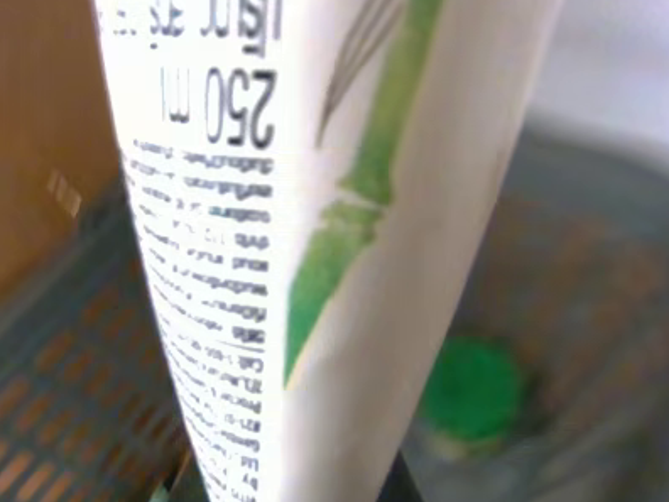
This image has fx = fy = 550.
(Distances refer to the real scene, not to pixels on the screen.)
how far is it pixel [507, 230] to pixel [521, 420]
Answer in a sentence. Pixel [507, 230] and pixel [521, 420] sit about 18.0 cm from each other.
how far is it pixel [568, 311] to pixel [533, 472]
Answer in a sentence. Pixel [568, 311] and pixel [533, 472] sit about 14.8 cm from each other.
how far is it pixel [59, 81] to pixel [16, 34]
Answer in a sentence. Pixel [59, 81] and pixel [16, 34] sit about 3.3 cm from each other.
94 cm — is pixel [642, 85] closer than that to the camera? yep
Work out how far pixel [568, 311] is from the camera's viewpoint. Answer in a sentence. The z-distance from the camera to pixel [568, 311] is 34.0 cm.
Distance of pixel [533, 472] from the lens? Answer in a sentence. Pixel [533, 472] is at a depth of 41.8 cm.
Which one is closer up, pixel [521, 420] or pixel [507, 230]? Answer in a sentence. Of pixel [521, 420] and pixel [507, 230], nearest the camera position is pixel [507, 230].
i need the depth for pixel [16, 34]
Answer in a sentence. In this image, the depth of pixel [16, 34] is roughly 26.7 cm.
